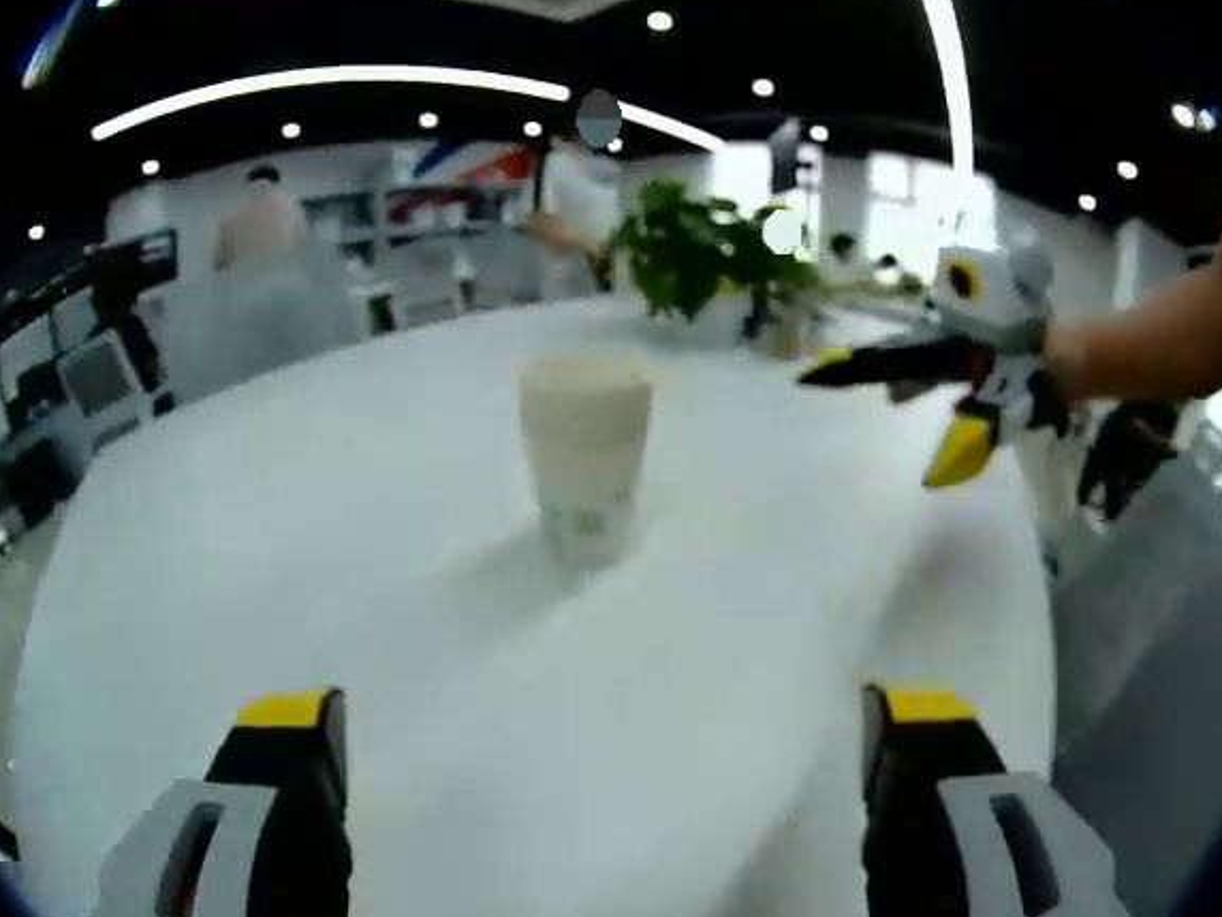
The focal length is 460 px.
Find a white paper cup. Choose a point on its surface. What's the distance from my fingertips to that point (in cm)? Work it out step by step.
Where the fingertips would meet: pixel (581, 674), depth ≈ 12.4 cm
White paper cup: pixel (584, 398), depth ≈ 20.8 cm
Forward = object depth − fingertip depth = 20.8 − 12.4 = 8.4 cm
Right of the fingertips ≈ 0.0 cm
Down from the fingertips ≈ -9.7 cm
Total distance = √(forward² + right² + down²) = √(8.4² + 0.0² + (-9.7)²) = 12.8 cm
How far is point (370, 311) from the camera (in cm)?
238.4
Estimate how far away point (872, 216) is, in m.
3.66
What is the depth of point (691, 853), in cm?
12.9
